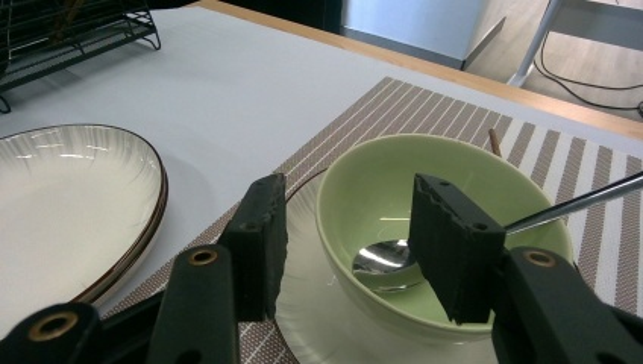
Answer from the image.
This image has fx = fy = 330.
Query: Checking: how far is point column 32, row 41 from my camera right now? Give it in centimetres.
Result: The depth is 39.2 centimeters.
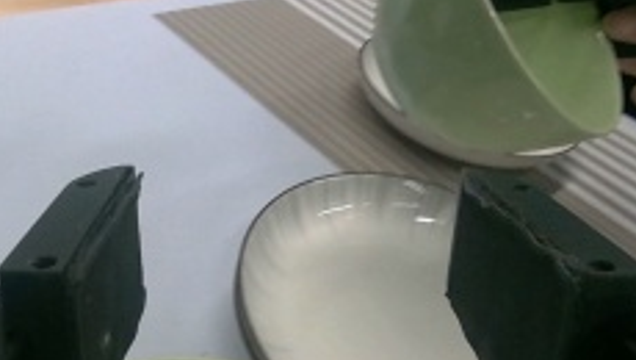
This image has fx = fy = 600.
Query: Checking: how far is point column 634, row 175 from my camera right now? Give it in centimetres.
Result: The depth is 50.3 centimeters.
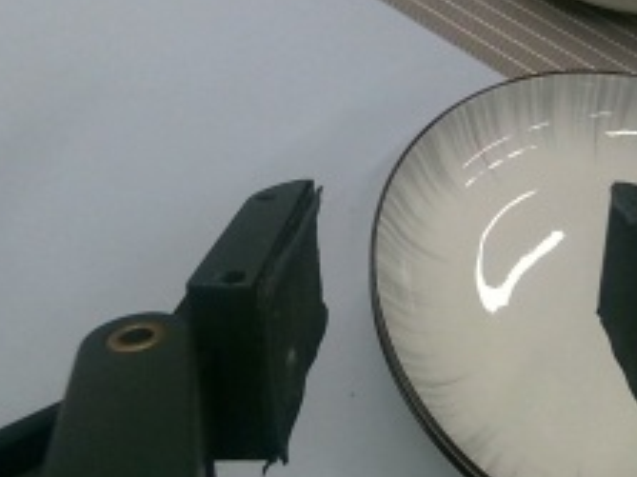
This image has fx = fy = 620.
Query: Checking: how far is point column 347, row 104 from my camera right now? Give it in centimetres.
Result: The depth is 29.1 centimeters.
